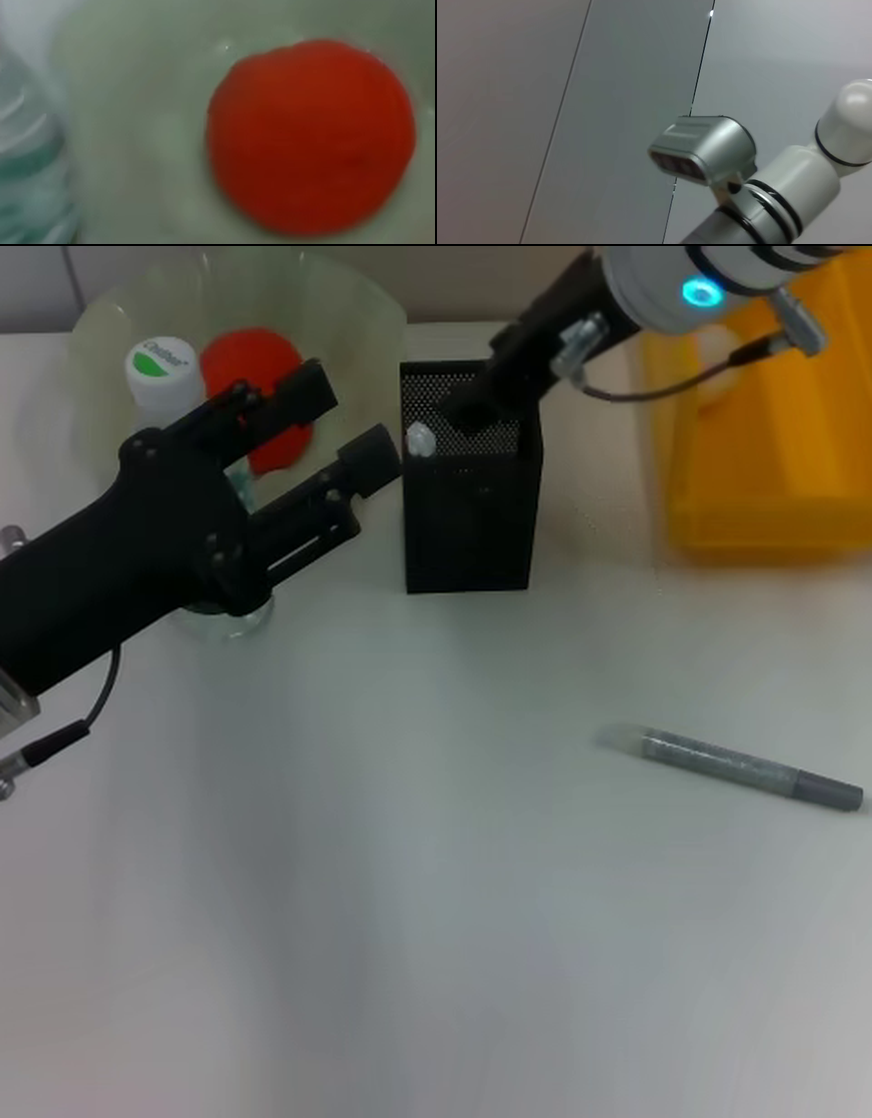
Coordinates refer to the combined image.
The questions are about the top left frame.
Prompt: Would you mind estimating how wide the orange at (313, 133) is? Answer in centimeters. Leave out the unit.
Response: 8.0

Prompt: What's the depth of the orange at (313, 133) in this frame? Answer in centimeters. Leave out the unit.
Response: 31.7

